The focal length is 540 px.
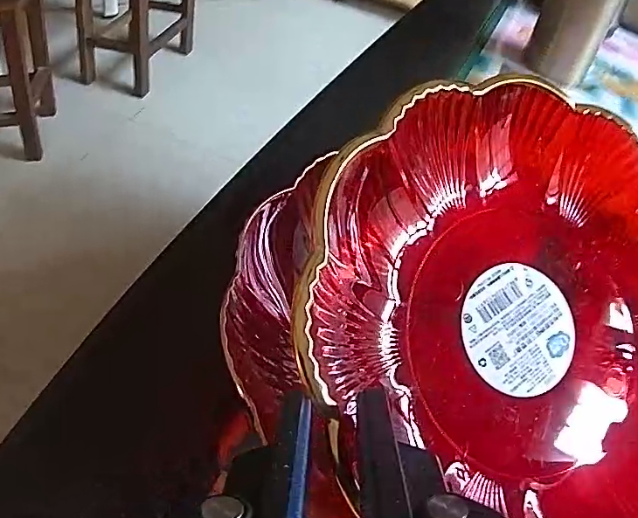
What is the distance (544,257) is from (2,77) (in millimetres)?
1660

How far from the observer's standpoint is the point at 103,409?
0.627ft

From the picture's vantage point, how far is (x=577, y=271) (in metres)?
0.17

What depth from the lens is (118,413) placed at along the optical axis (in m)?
0.19

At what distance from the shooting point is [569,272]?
0.17 m

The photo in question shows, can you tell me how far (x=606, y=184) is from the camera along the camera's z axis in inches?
6.86

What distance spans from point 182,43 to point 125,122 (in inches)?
16.70

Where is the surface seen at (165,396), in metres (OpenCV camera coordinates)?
(-0.060, 0.053, 0.200)

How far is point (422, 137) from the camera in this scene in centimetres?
16.9

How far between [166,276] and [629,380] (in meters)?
0.20

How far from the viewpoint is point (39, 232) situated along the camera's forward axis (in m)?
1.15

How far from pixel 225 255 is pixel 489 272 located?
0.13 meters

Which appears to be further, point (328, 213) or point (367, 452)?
point (328, 213)

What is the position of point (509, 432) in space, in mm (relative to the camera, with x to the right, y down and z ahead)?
(59, 54, 155)

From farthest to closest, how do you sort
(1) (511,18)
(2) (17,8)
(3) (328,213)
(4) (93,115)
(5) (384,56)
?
(4) (93,115) → (2) (17,8) → (1) (511,18) → (5) (384,56) → (3) (328,213)

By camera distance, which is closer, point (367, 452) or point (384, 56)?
point (367, 452)

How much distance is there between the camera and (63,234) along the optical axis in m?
1.16

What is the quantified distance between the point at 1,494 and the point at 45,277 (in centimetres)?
103.7

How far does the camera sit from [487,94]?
0.17 metres

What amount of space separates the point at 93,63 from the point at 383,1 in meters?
1.26

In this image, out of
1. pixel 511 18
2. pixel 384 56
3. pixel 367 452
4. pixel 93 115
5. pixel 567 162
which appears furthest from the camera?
pixel 93 115

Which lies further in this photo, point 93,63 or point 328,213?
point 93,63

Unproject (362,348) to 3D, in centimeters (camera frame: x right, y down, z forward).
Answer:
(1.2, 2.5, 14.8)
